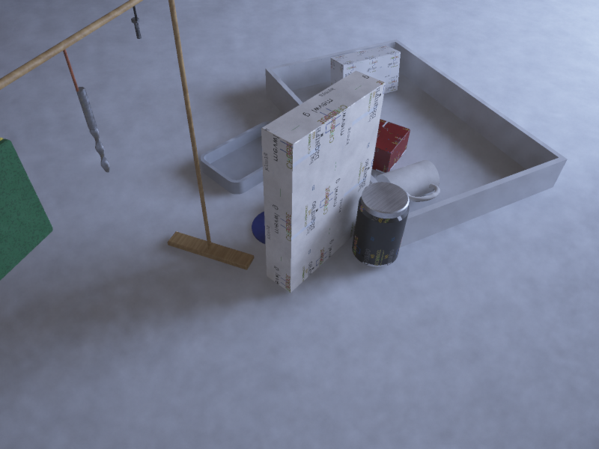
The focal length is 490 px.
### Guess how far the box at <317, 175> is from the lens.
712 mm

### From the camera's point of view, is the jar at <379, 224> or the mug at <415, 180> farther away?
The mug

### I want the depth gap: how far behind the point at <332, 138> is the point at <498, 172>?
390 mm

